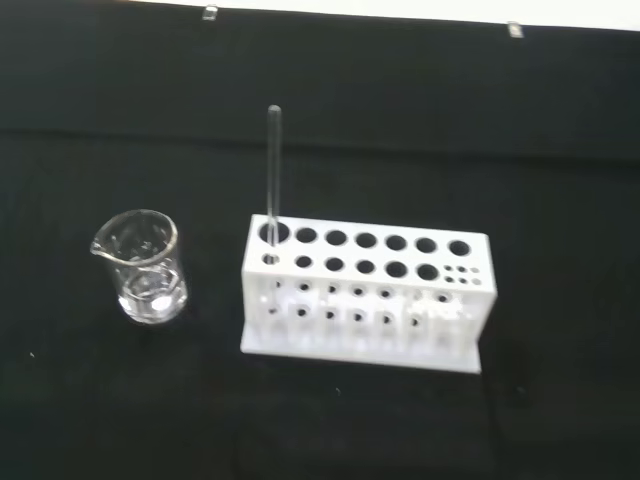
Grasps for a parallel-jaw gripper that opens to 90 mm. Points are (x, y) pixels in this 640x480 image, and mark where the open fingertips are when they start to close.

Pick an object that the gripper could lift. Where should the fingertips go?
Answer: [[88, 268], [187, 244]]

